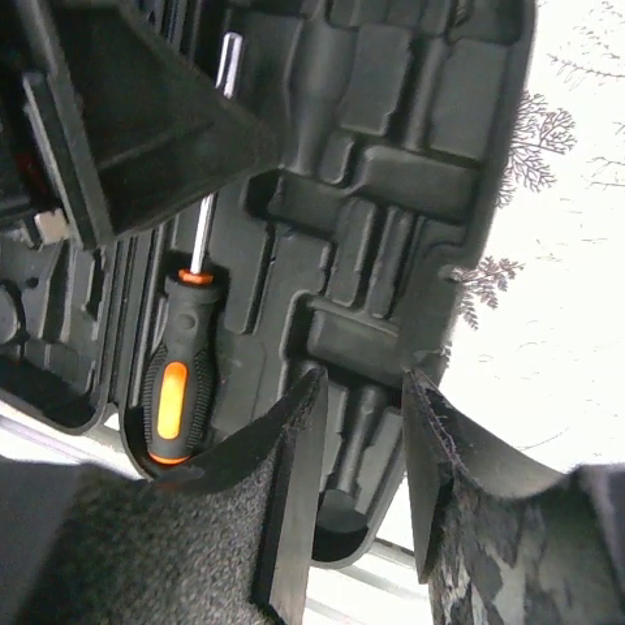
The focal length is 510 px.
To place the screwdriver at (177,393) at the case at (386,98), which direction across the image would it travel, left or right? Format: JSON
=> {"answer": "right"}
On screen, relative to the screwdriver at (177,393), is the case at (386,98) up or down? Format: JSON
=> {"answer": "up"}
